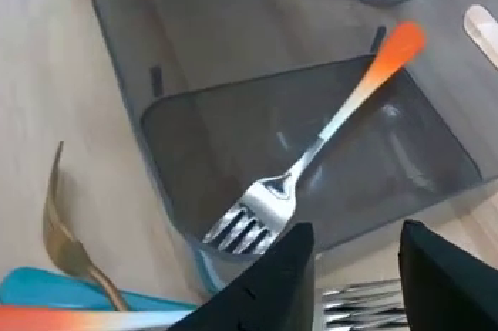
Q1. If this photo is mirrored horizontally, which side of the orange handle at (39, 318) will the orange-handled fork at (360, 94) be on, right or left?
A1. left

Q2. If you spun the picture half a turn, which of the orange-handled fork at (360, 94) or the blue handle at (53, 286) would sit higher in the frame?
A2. the blue handle

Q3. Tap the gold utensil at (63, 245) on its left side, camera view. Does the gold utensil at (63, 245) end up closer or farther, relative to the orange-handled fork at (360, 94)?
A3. closer

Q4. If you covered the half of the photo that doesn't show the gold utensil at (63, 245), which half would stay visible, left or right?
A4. left

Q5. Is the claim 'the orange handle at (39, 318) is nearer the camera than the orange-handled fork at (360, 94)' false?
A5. no

